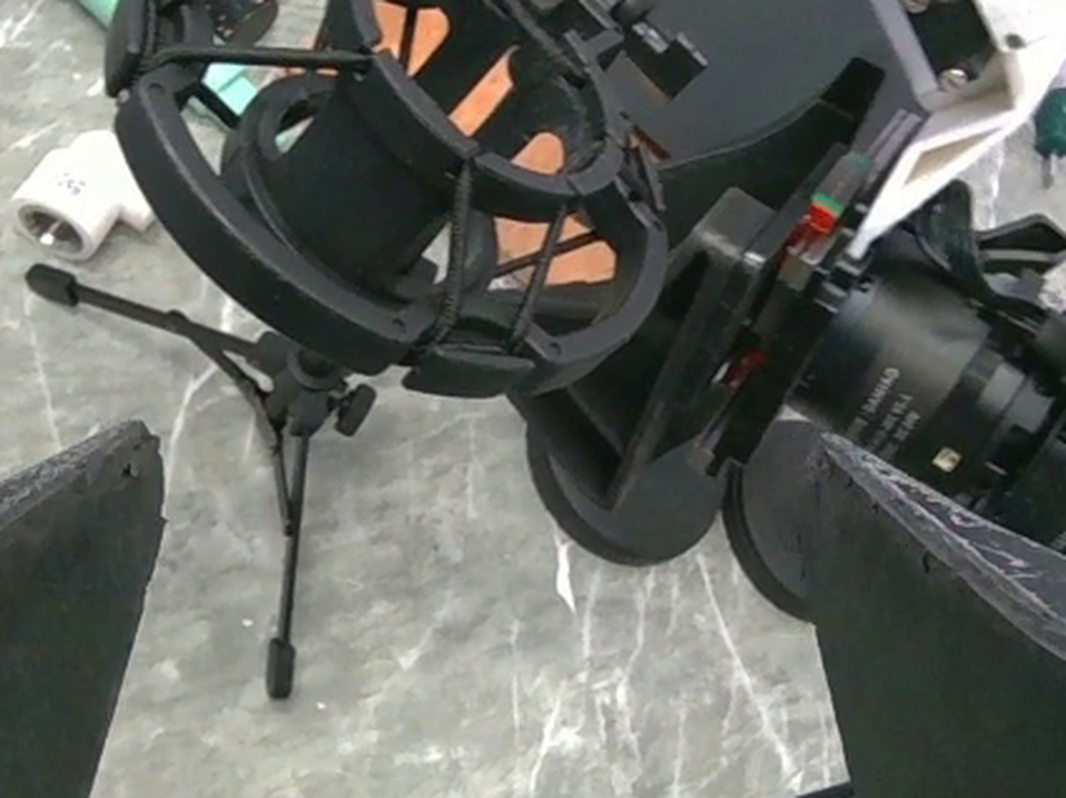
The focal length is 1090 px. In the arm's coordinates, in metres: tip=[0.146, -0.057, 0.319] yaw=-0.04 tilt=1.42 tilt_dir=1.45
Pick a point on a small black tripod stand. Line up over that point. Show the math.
Small black tripod stand: at (302, 392)
Spot straight below the gripper: (103, 736)
Offset right in the picture ≈ 0.043 m
Offset up in the picture ≈ 0.124 m
Picture right, in the arm's axes = (cos(yaw), sin(yaw)) = (cos(-0.04), sin(-0.04)) = (0.999, -0.040)
Picture up, in the arm's axes = (-sin(yaw), cos(yaw)) = (0.040, 0.999)
Move = offset right × picture right + offset up × picture up = 0.043 × (0.999, -0.040) + 0.124 × (0.040, 0.999) = (0.048, 0.122) m
New position = tip + move = (0.146, -0.057) + (0.048, 0.122) = (0.194, 0.065) m
Distance to move = √(0.048² + 0.122²) = 0.131 m
Already lined up (within 0.02 m)? 0.131 ≥ 0.02, so no
